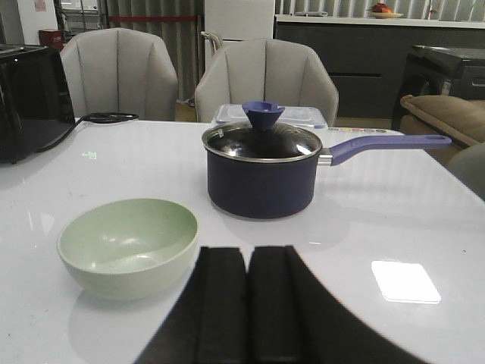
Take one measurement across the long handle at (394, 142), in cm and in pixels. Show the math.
Physical size ≈ 15.9 cm
Edge pixels: (329, 153), (442, 135)
Size in the image = √((442 − 329)² + (153 − 135)²) = 114 px
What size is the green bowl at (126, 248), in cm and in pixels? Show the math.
Physical size ≈ 12.4 cm
Edge pixels: (57, 249), (195, 249)
Size in the image = 195 − 57 = 138 px
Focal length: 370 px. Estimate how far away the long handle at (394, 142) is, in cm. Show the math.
Depth = focal length × physical size / size in the image = 370 × 15.9 / 114 = 51.6 cm
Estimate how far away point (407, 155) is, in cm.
75.2
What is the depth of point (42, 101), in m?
0.692
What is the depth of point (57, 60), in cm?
74.0
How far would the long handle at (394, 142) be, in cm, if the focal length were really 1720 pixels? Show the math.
Depth = focal length × physical size / size in the image = 1720 × 15.9 / 114 = 239.9 cm
